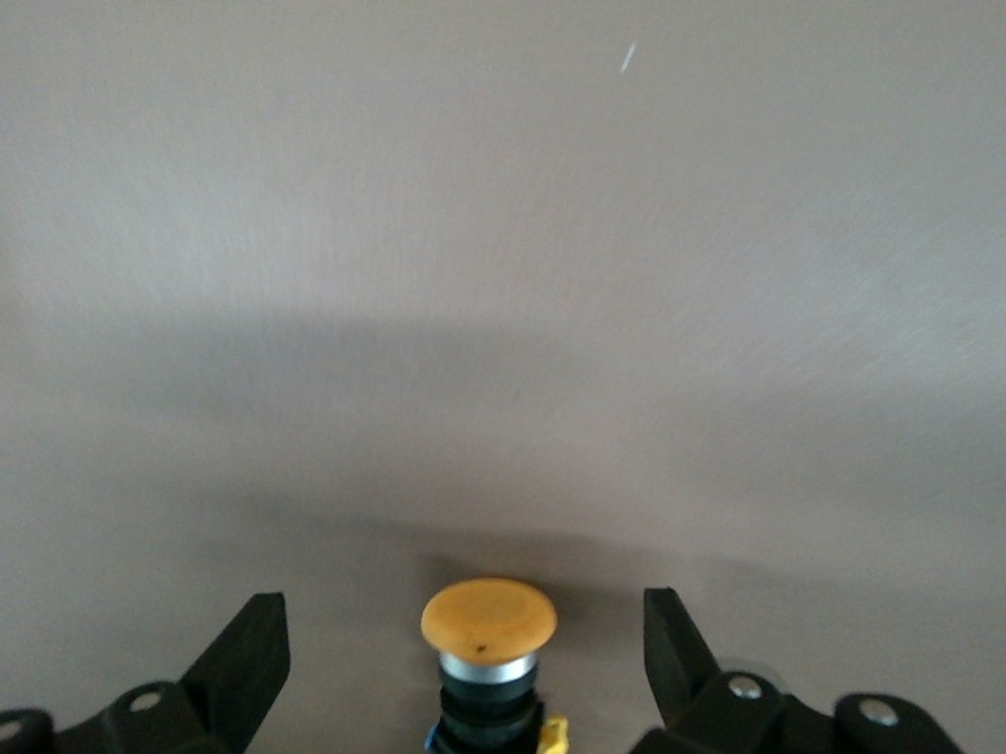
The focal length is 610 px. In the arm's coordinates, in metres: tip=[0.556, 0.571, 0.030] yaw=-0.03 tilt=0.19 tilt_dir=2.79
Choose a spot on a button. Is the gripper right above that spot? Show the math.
Button: pixel (489, 647)
Spot straight below the gripper: (482, 574)
Gap right in the image ≈ 0.006 m
Gap up in the image ≈ -0.012 m
Image right, in the arm's axes = (cos(yaw), sin(yaw)) = (cos(-0.03), sin(-0.03)) = (1.000, -0.030)
Image up, in the arm's axes = (-sin(yaw), cos(yaw)) = (0.030, 1.000)
Move = gap right × image right + gap up × image up = 0.006 × (1.000, -0.030) + (-0.012) × (0.030, 1.000) = (0.006, -0.012) m
Target = tip + move = (0.556, 0.571) + (0.006, -0.012) = (0.562, 0.559) m
Length of the move = √(0.006² + (-0.012)²) = 0.013 m
Lined up (within 0.02 m)? 0.013 < 0.02, so yes
